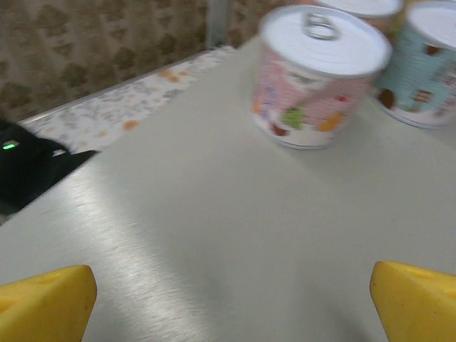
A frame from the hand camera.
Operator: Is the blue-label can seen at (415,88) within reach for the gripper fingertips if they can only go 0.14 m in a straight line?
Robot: no
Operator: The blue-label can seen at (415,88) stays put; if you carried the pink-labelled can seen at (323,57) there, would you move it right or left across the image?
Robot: right
